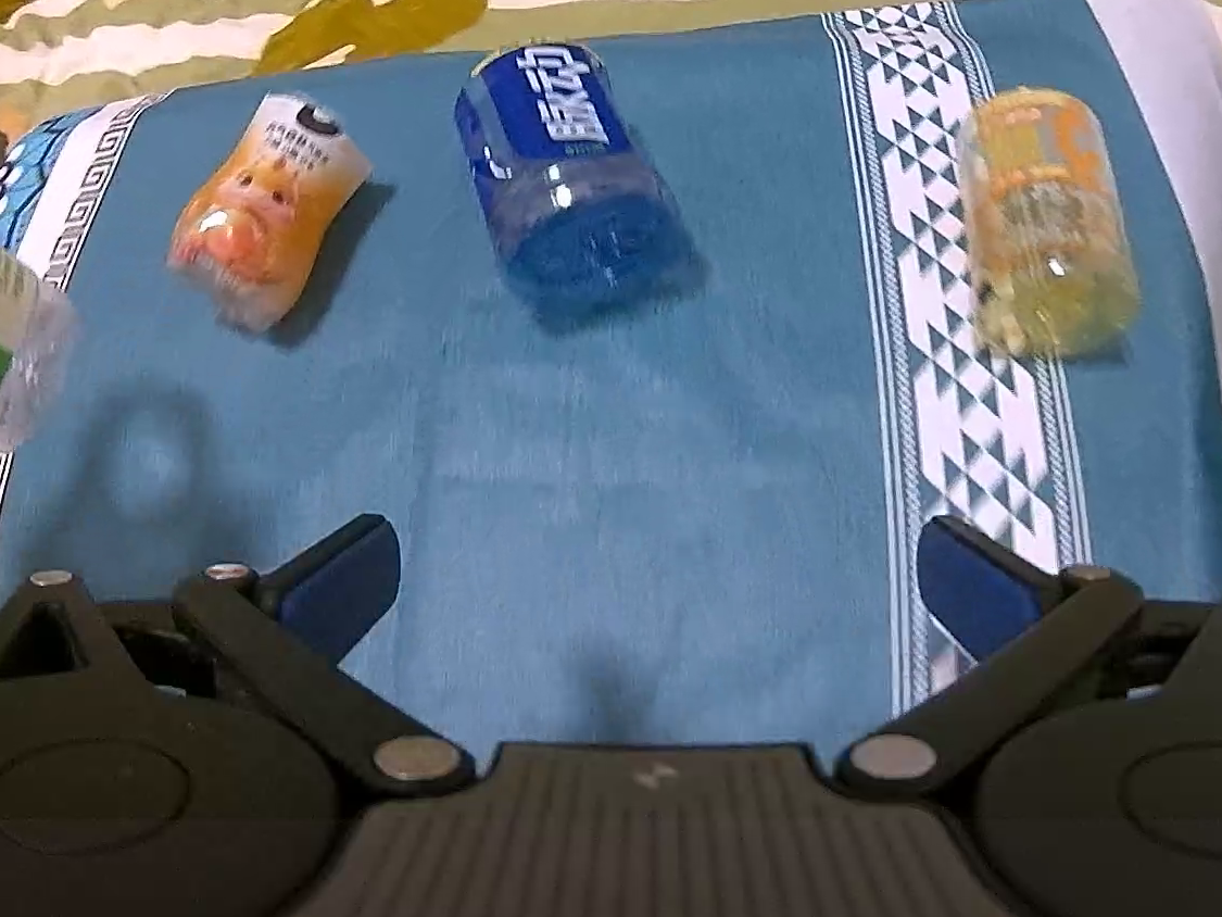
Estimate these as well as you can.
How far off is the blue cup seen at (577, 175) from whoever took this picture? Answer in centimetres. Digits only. 25.5
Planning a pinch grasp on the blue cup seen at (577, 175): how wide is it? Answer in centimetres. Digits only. 5.9
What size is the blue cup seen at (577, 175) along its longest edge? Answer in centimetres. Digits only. 10.5
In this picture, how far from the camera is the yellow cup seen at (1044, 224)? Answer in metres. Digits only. 0.234
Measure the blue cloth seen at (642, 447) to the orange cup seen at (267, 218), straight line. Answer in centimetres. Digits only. 16.4
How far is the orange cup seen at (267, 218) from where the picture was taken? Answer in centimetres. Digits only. 28.0
